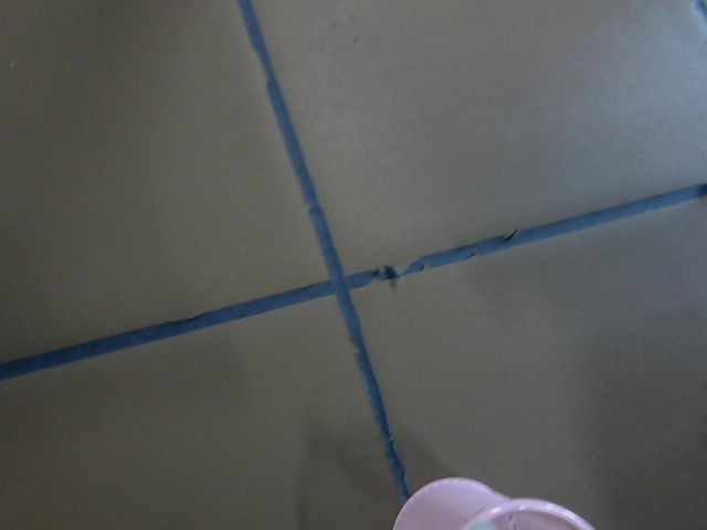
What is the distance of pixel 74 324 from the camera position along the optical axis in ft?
1.04

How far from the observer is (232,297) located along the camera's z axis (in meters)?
0.33

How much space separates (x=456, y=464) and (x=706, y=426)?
183mm

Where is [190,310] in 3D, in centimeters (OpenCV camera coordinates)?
(-10.4, 2.7, 32.8)

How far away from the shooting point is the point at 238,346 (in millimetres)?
326

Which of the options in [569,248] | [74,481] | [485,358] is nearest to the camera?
[74,481]

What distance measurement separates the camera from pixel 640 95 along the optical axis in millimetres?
424

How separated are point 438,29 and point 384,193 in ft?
0.51

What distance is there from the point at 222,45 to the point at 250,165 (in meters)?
0.10

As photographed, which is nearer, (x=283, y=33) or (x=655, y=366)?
(x=655, y=366)

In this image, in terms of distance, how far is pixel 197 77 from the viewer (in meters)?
0.37

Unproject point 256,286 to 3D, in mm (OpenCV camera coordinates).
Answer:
(-64, 12, 338)

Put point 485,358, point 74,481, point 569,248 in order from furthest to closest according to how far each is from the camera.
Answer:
1. point 569,248
2. point 485,358
3. point 74,481

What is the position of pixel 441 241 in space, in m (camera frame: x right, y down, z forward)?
(0.062, -0.019, 0.364)

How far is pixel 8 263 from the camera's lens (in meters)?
0.32

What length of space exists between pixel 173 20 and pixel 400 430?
0.34 m

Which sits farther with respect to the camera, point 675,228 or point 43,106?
point 675,228

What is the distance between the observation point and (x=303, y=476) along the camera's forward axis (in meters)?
0.31

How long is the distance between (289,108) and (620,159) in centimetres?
26.0

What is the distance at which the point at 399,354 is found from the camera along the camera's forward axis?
339 mm

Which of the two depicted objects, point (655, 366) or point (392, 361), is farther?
point (655, 366)

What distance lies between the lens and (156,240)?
337 millimetres

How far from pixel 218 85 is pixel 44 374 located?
0.738 feet
